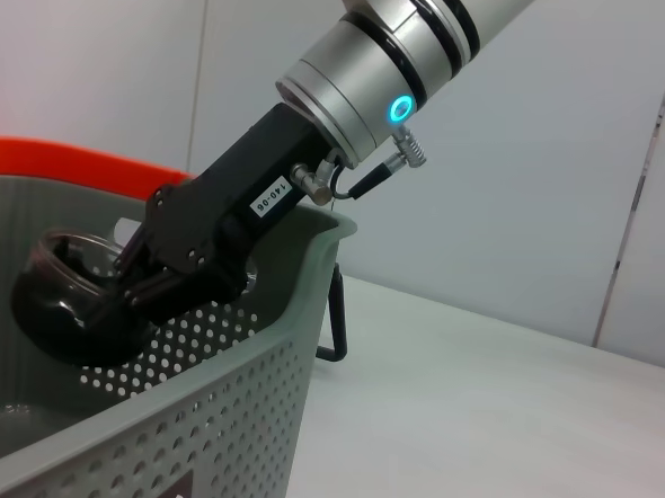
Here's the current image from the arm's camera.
- What is the distance between the camera and point [163, 263]?
- 13.4 inches
- What's the depth of point [461, 486] in this frame?
- 19.7 inches
- Relative to the camera, is point [277, 134] nearer than point [535, 80]? Reply YES or NO.
- YES
